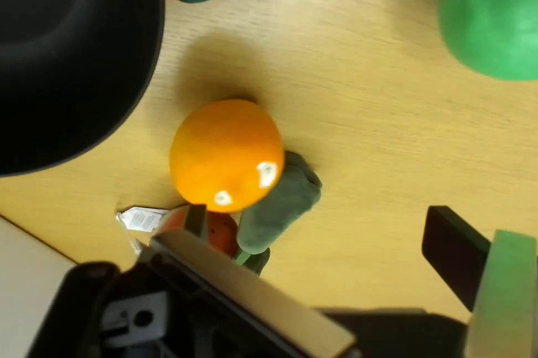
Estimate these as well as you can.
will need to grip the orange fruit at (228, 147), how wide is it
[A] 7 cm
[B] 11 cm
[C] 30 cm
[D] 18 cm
A
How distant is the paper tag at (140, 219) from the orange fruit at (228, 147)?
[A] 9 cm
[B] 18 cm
B
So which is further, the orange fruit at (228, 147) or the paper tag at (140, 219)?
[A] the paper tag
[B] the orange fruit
A
